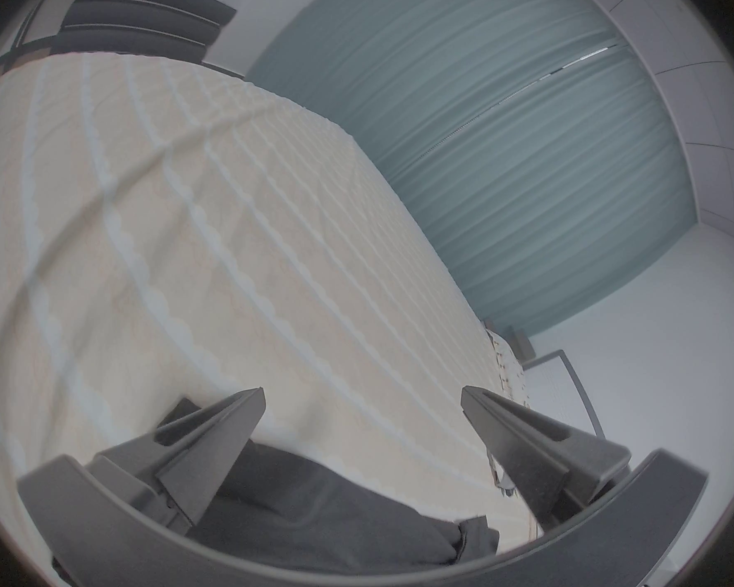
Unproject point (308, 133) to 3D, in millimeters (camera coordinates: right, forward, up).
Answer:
(-168, 521, 465)

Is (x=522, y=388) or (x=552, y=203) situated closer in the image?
(x=522, y=388)

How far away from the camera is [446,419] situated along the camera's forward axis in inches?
14.39

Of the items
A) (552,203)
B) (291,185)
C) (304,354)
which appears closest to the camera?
(304,354)

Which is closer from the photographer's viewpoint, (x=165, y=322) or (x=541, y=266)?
(x=165, y=322)

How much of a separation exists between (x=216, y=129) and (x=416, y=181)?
134.7cm

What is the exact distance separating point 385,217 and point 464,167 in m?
0.971

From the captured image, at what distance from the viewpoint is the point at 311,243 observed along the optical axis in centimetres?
29.4

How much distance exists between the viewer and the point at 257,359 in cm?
16.4

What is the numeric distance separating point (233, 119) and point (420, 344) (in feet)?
1.785

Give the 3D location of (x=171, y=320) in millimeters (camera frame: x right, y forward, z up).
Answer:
(-140, 120, -20)

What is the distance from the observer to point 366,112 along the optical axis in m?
1.189

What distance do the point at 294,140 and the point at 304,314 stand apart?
43.5cm

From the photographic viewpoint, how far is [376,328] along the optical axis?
0.327m

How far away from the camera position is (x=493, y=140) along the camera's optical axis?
3.505ft

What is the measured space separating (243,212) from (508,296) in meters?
1.804

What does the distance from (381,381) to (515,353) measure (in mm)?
1731

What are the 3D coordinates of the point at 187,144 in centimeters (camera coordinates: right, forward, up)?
(-21.2, 17.1, 17.6)

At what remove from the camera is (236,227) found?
199mm

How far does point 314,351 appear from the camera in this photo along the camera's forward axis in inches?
8.48

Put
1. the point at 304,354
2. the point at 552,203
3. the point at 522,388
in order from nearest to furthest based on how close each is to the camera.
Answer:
the point at 304,354 < the point at 522,388 < the point at 552,203

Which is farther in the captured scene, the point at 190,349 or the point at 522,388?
the point at 522,388

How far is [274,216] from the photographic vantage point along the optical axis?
255 mm
